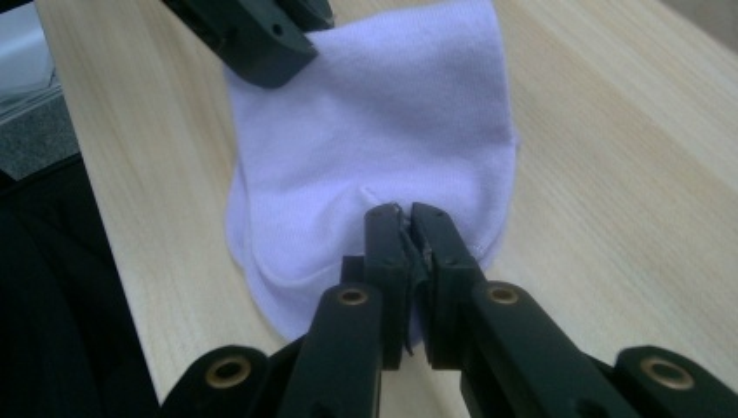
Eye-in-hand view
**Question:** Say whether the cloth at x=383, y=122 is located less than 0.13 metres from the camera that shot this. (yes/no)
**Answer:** Yes

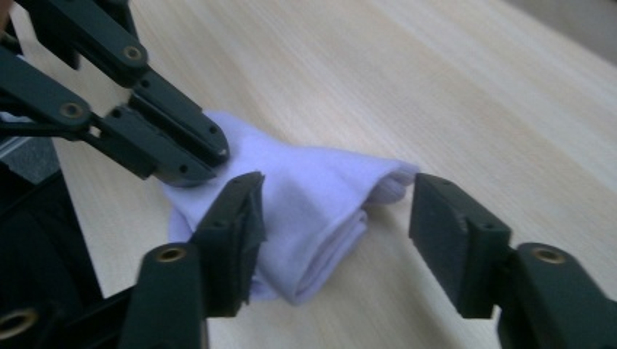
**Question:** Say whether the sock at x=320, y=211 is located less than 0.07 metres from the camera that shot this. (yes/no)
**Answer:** No

